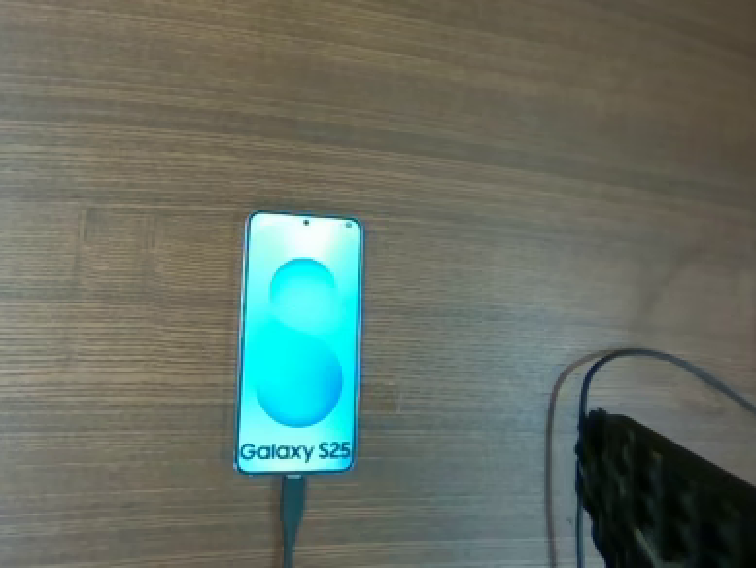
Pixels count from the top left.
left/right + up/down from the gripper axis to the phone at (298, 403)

right by 0.001 metres; down by 0.178 metres

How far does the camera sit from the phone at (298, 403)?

0.356 metres

